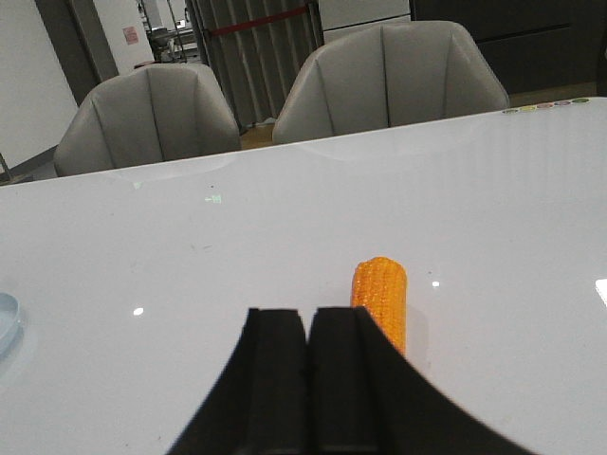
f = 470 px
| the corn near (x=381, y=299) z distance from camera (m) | 0.37 |
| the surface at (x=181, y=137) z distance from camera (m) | 1.23 |
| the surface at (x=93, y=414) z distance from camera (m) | 0.36 |
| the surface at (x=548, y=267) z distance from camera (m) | 0.42 |
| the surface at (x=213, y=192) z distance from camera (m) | 0.74 |
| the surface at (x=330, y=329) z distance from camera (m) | 0.11 |
